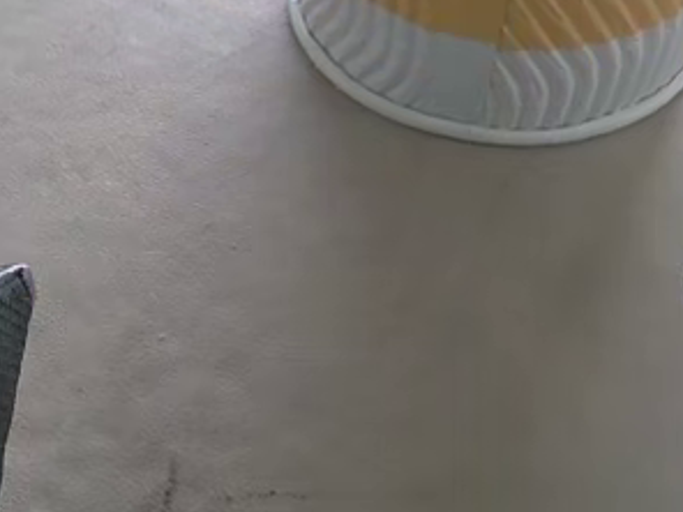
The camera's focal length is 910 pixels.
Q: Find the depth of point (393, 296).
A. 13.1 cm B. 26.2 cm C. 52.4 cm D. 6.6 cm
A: A. 13.1 cm
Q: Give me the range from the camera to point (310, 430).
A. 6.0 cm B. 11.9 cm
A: B. 11.9 cm
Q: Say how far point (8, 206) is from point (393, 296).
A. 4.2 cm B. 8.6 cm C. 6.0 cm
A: C. 6.0 cm
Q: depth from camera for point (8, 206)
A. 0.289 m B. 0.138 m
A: B. 0.138 m
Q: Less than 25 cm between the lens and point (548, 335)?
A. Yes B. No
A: A. Yes
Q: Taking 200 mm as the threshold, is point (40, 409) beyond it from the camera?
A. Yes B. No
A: B. No
